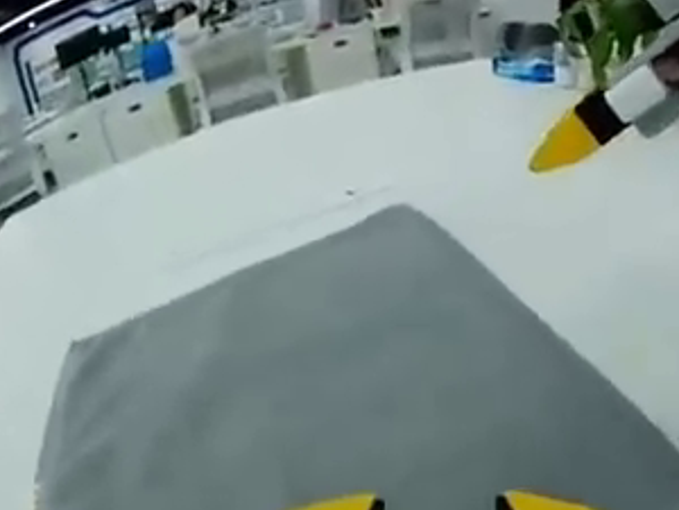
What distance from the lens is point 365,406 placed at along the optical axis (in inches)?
10.54

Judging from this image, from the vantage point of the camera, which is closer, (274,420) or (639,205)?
(274,420)

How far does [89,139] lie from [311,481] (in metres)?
2.879

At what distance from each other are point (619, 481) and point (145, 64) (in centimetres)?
388.4

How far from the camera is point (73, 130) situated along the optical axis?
251.0 centimetres

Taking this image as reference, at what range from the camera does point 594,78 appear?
2.130 ft

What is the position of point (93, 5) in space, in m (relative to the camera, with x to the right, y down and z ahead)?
(-3.651, -3.383, 5.421)

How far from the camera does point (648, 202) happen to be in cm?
38.7

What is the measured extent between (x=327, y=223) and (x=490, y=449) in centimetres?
30.6

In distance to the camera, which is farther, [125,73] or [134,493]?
[125,73]

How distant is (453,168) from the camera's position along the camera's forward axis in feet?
1.764

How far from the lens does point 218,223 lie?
55.1 centimetres

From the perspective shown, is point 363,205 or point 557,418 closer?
point 557,418

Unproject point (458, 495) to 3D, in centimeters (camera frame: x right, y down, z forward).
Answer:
(5.1, 11.3, 20.2)

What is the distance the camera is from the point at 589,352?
25.6 centimetres

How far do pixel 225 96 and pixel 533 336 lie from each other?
9.006 ft

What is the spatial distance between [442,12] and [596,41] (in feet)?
7.705

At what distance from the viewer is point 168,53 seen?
3.268m

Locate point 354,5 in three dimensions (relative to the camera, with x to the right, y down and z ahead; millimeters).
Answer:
(15, -1974, 3490)

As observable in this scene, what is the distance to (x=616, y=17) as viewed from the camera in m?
0.558

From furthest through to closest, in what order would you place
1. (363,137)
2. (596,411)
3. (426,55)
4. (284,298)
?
(426,55) > (363,137) > (284,298) > (596,411)

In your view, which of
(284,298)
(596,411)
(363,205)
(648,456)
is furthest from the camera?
(363,205)

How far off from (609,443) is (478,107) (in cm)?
65.3
